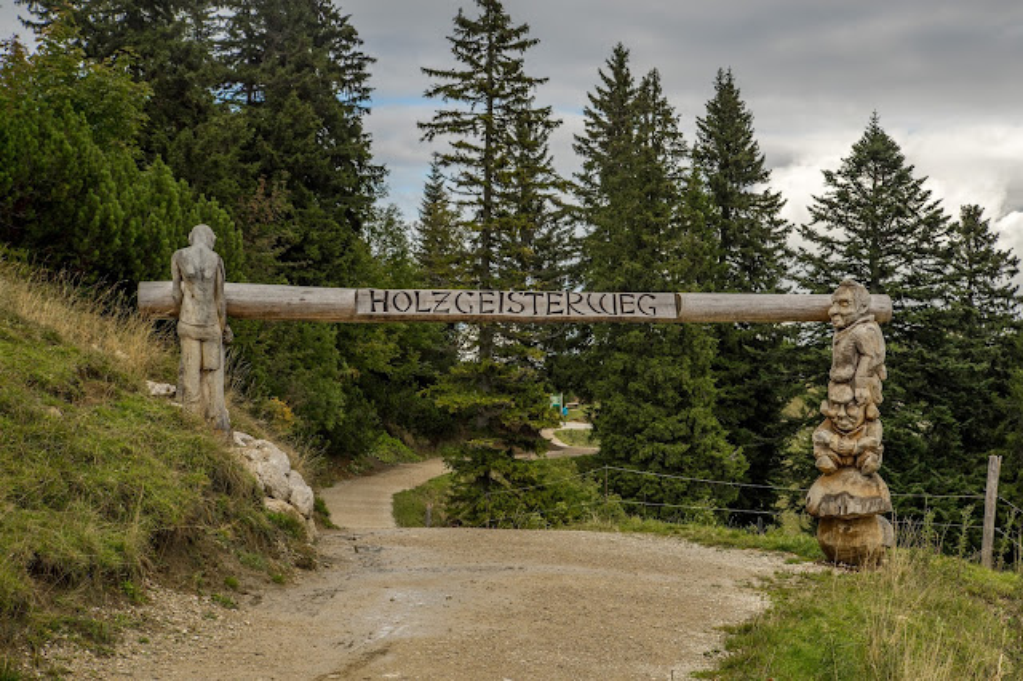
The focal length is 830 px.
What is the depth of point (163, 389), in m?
10.309
